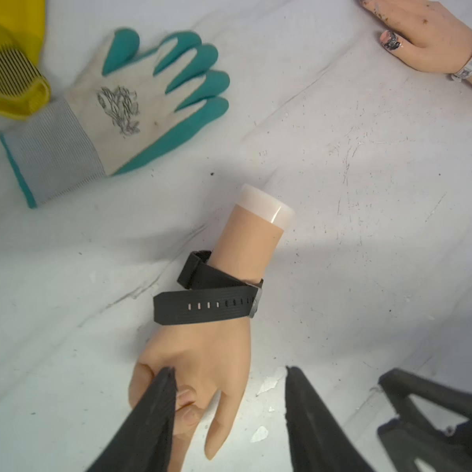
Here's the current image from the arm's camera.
1. I'd like the real length of the teal glove, please. (in metres)
0.218
2. The watch seen at 217,297 — depth, in metres?
0.191
3. The watch seen at 217,297 from the teal glove seen at 139,104, distance, in metres?
0.190
